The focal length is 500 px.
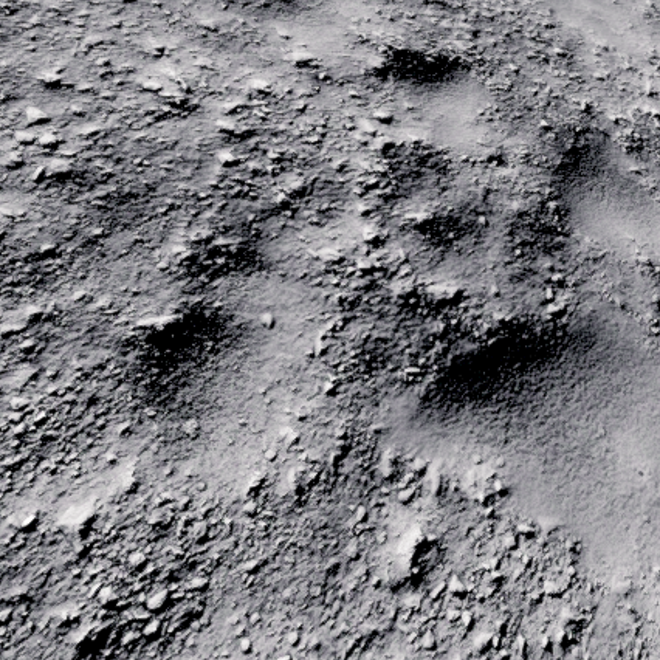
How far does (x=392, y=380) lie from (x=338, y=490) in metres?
0.49

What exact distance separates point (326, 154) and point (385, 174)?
310mm

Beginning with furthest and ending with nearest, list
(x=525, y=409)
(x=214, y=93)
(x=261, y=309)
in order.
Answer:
(x=214, y=93) > (x=525, y=409) > (x=261, y=309)

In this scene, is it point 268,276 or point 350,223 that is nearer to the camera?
point 268,276

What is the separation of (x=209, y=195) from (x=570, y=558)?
80.8 inches

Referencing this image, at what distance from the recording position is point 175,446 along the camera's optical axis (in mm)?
1647

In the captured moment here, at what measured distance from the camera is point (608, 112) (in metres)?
3.45

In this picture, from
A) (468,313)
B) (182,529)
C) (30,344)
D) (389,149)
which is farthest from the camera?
(389,149)

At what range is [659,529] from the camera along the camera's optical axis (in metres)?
1.99

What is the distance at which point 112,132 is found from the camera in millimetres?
2159

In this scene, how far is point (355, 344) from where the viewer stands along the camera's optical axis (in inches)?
78.9

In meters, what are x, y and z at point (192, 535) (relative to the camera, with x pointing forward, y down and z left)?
(1.54, 0.63, 0.41)

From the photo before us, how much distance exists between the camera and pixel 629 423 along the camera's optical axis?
7.27 ft

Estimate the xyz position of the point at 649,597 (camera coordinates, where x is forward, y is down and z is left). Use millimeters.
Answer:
(1843, 1050, -1259)

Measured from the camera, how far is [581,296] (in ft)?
8.24

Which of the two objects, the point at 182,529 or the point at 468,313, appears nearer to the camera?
the point at 182,529

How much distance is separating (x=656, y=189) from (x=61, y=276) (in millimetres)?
3495

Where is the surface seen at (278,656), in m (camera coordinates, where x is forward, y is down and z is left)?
(1.46, 0.96, 0.15)

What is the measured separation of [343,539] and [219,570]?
402mm

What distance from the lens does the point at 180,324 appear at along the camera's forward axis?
6.04 ft

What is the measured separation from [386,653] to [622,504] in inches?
46.9

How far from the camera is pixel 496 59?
3.31 meters

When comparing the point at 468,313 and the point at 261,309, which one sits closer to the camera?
the point at 261,309
